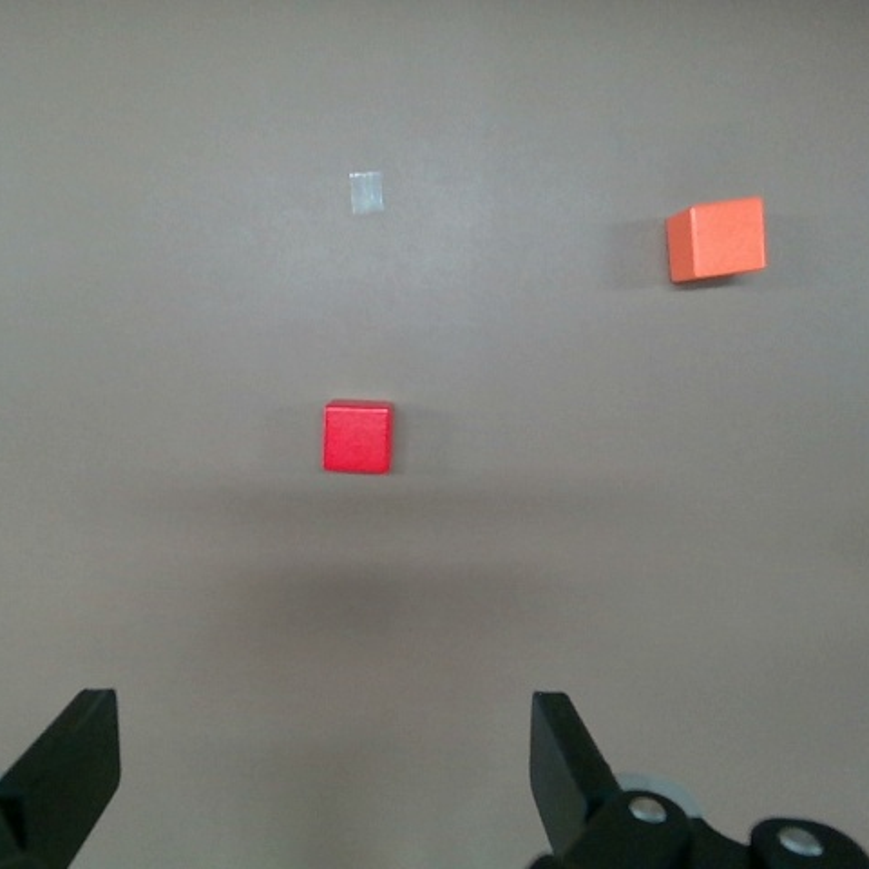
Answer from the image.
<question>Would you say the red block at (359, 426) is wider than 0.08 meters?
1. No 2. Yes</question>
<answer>1.</answer>
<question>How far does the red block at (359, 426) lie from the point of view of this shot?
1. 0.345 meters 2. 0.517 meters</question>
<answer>2.</answer>
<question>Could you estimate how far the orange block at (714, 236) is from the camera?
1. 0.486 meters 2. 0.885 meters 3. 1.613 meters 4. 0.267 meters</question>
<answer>1.</answer>
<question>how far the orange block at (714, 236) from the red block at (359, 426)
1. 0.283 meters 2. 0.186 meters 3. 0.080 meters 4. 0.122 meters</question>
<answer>1.</answer>
